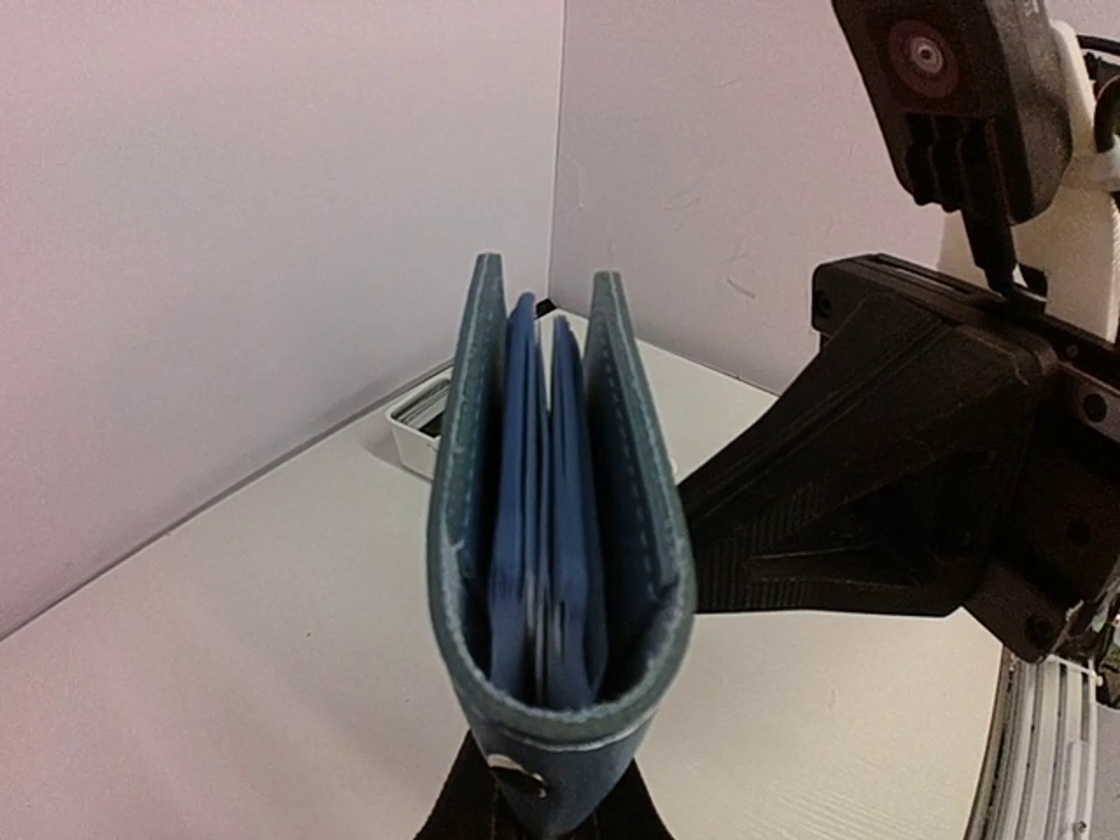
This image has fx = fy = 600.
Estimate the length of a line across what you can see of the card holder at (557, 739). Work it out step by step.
Physical span ≈ 2.5 cm
Edges: (427, 546), (688, 546)
Apparent span = 688 - 427 = 261 px
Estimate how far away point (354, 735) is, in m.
0.36
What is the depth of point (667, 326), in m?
0.84
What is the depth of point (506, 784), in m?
0.06
